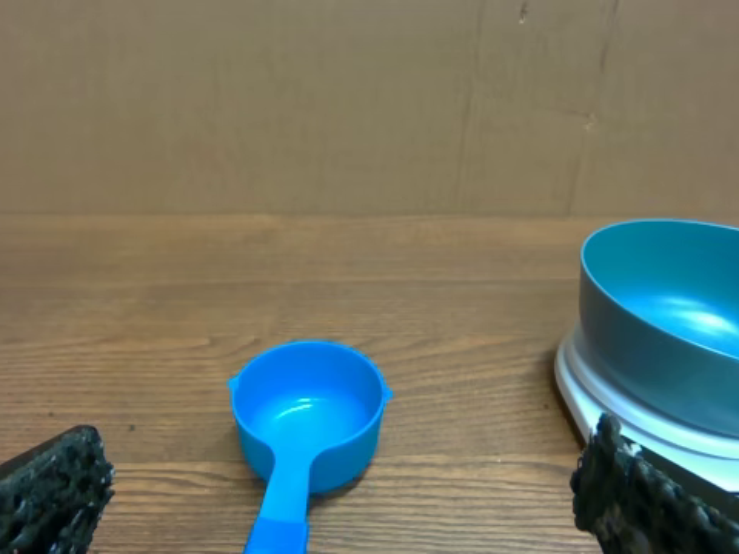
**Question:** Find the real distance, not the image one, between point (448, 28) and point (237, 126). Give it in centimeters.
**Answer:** 25.5 cm

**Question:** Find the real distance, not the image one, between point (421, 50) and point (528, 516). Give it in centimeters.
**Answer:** 46.3 cm

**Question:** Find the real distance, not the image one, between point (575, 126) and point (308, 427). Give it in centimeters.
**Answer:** 47.8 cm

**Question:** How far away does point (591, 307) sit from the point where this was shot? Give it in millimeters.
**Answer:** 299 mm

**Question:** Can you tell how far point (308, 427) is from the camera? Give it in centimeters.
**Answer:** 31.2 cm

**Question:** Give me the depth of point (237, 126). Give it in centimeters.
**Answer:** 56.8 cm

